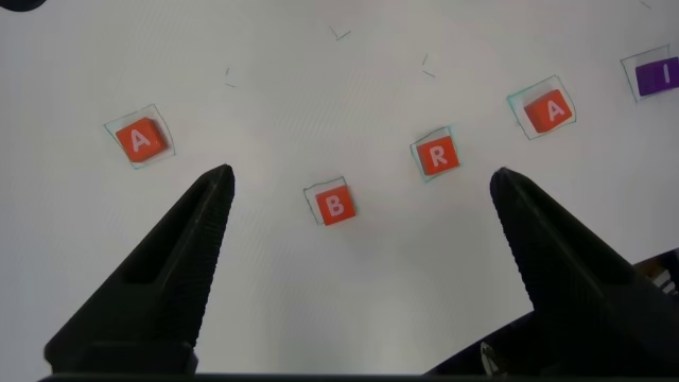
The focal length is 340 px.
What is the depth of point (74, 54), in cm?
30.4
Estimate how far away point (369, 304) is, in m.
0.33
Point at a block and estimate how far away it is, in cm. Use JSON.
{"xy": [547, 111], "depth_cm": 31.7}
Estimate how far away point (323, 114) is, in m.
0.32
